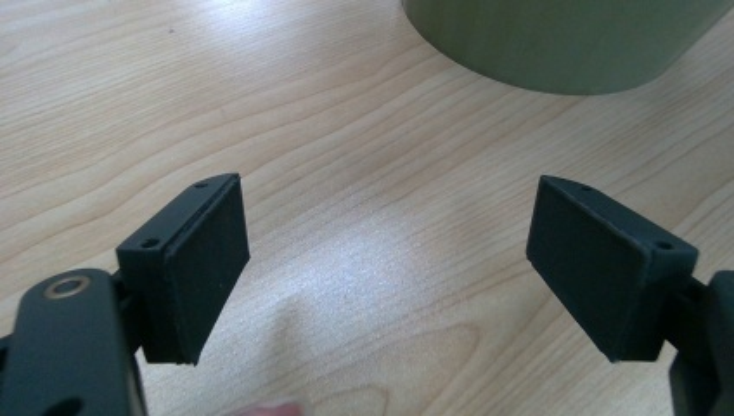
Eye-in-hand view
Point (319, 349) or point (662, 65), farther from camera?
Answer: Point (662, 65) is farther.
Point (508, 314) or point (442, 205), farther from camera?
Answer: Point (442, 205) is farther.
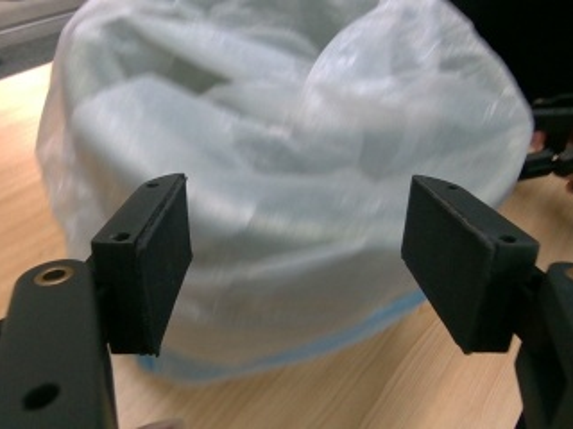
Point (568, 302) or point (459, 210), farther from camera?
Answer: Point (459, 210) is farther.
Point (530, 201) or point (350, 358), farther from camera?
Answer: Point (530, 201) is farther.
